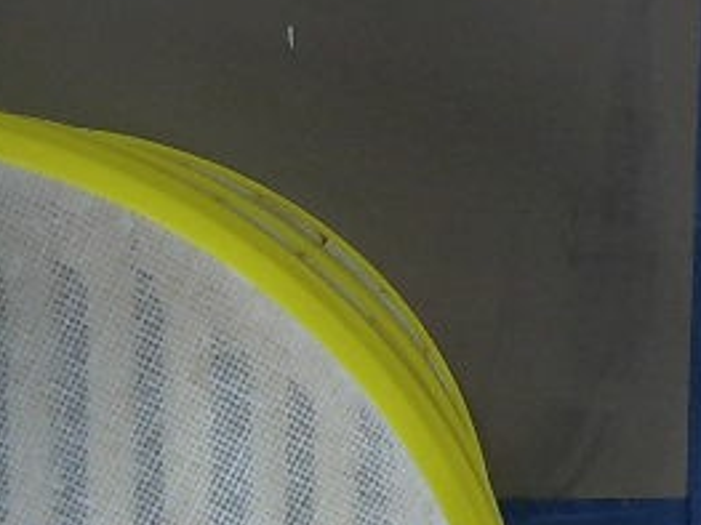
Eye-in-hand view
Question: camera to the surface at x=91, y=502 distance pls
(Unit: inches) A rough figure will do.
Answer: 9 in.

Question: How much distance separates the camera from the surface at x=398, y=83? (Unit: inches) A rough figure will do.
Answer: 12 in.

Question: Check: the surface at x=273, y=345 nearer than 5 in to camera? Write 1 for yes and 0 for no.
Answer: 0

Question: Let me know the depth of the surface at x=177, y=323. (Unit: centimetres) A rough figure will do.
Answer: 22 cm.

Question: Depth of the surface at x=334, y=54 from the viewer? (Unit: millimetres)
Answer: 308 mm.

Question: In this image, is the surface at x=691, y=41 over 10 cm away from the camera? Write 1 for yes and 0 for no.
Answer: 1

